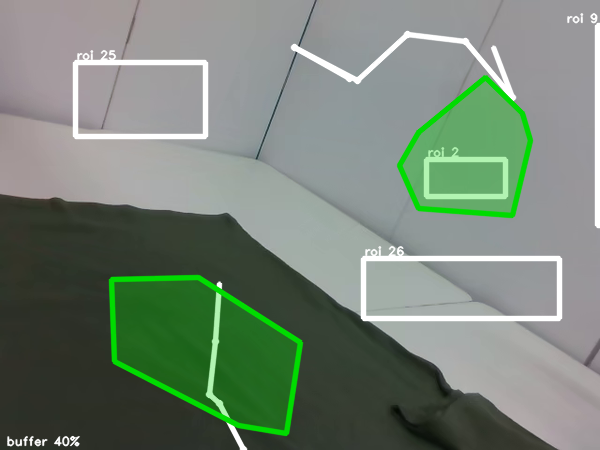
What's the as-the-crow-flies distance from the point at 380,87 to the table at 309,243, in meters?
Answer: 0.373 metres.
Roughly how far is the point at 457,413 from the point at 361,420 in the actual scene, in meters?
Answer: 0.103 metres.
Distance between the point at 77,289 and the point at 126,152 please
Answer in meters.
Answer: 0.460 metres.
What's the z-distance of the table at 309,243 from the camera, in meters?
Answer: 0.849 metres.
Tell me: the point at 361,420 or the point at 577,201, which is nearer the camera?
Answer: The point at 361,420.
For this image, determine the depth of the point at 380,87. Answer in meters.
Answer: 1.053 metres.
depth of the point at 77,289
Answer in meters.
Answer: 0.481 metres.
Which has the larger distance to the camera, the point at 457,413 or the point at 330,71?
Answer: The point at 330,71.
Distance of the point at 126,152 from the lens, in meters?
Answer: 0.901 metres.
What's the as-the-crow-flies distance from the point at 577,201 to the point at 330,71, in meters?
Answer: 0.518 metres.
